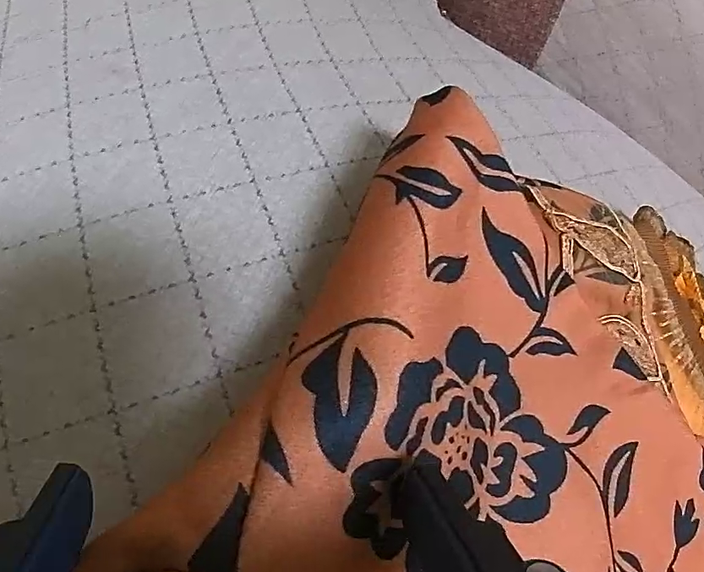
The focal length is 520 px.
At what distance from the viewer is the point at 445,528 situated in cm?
8.6

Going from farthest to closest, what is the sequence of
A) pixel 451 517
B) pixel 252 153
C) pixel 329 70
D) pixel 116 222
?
pixel 329 70
pixel 252 153
pixel 116 222
pixel 451 517

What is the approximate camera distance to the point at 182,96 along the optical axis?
8.35 inches

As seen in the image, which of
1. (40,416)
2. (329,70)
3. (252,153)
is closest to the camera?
(40,416)

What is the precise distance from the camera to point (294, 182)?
0.202 m

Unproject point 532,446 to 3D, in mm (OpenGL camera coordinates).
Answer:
(58, -47, -149)

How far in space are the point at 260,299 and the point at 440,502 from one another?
9.8 cm

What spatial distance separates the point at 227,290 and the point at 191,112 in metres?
0.091

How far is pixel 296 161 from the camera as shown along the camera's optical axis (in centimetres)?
20.9

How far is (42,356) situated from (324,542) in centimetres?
10.1

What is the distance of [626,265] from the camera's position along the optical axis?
215mm

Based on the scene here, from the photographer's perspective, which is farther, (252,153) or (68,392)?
(252,153)

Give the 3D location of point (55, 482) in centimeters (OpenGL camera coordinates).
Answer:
(-5.8, -3.9, -8.5)

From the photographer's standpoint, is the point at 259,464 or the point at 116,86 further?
the point at 116,86

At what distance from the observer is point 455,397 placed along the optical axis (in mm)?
137

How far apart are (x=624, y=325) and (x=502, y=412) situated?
0.093 meters

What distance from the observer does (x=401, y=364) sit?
5.01 inches

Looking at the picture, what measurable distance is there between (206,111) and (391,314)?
0.444 ft

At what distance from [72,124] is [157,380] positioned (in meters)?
0.121

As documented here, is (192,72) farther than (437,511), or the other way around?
(192,72)

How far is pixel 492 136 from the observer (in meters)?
0.179

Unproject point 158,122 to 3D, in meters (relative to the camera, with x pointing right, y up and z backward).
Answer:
(-0.078, 0.071, -0.200)

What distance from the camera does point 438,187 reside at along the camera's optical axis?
15.4cm
